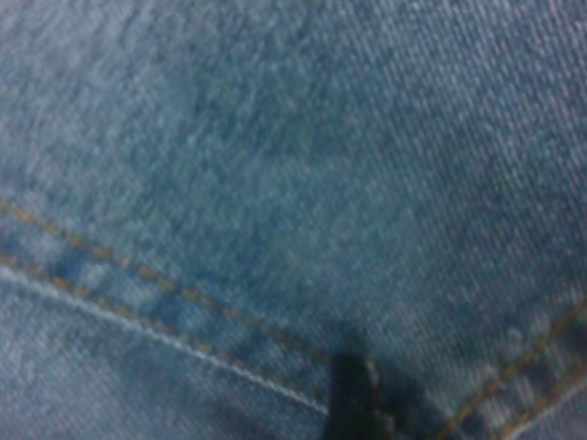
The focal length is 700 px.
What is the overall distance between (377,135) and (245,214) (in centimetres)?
2.6

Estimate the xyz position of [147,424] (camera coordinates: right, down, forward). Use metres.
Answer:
(-0.026, 0.037, 0.127)

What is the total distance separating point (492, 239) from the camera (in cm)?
11.6

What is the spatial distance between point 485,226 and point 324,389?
0.130 feet

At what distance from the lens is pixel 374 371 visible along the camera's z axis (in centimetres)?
12.2

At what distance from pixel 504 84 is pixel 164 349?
2.85 inches

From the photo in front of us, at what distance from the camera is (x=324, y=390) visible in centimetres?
12.4

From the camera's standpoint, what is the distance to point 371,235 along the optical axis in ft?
0.39

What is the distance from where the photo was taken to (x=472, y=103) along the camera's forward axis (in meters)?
0.11

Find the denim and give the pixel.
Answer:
[245,165]

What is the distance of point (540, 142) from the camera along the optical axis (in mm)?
113

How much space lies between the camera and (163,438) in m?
0.13

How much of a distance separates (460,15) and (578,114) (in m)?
0.02

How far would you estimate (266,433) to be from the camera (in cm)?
12.6

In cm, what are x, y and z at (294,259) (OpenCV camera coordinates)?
(0.0, 0.7, 12.0)
